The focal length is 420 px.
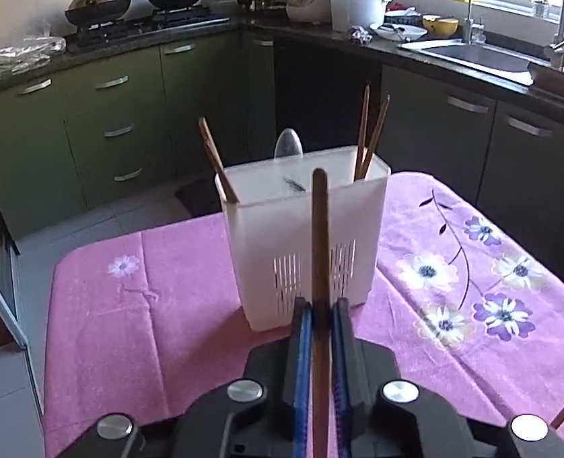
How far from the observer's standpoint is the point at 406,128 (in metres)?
1.179

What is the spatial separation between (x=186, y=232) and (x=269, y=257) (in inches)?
9.27

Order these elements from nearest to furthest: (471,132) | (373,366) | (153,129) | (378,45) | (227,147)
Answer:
1. (373,366)
2. (471,132)
3. (378,45)
4. (153,129)
5. (227,147)

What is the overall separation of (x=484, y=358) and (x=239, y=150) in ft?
6.176

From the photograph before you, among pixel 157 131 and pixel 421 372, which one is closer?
pixel 421 372

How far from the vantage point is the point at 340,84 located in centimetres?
134.9

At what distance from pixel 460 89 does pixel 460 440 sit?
106.6 centimetres

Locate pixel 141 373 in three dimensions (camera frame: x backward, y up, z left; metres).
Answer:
(-0.372, -0.141, 0.139)

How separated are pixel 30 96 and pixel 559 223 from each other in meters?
1.852

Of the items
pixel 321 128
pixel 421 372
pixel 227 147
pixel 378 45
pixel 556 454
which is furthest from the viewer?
pixel 227 147

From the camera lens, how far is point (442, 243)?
0.510 meters

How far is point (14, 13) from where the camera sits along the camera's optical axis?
4.971 ft

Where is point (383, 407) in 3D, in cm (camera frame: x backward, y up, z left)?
(-7.9, -3.8, -2.1)

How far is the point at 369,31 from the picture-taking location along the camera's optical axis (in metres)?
1.317

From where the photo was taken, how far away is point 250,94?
6.229ft

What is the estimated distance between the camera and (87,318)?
429 mm

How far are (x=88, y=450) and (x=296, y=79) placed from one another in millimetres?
1613

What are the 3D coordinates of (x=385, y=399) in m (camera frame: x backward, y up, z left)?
(-0.079, -0.036, -0.021)

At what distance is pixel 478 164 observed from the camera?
1.005 m

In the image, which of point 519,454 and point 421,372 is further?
point 421,372

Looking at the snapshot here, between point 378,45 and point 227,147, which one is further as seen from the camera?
point 227,147

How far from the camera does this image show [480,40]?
1300 millimetres

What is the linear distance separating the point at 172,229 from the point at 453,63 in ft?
2.921
